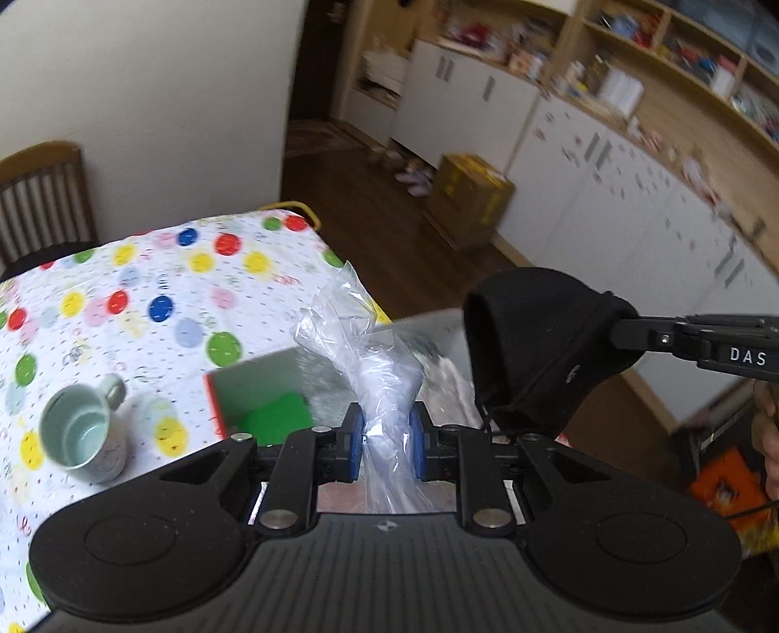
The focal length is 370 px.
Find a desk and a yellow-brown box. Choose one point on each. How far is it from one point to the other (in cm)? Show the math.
Desk: at (146, 292), depth ≈ 42.6 cm
Yellow-brown box: at (472, 200), depth ≈ 173.0 cm
Offset across the image ≈ 96.0 cm
Depth offset = 173.0 − 42.6 = 130.4 cm
Distance = √(offset across the image² + depth offset²) = √(96.0² + 130.4²) = 161.9 cm
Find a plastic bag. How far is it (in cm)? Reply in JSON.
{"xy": [370, 351], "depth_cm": 17.2}
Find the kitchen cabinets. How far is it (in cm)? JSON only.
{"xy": [609, 195], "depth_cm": 141.3}
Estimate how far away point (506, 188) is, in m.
1.76
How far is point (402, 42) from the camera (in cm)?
219.2
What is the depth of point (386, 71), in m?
2.32
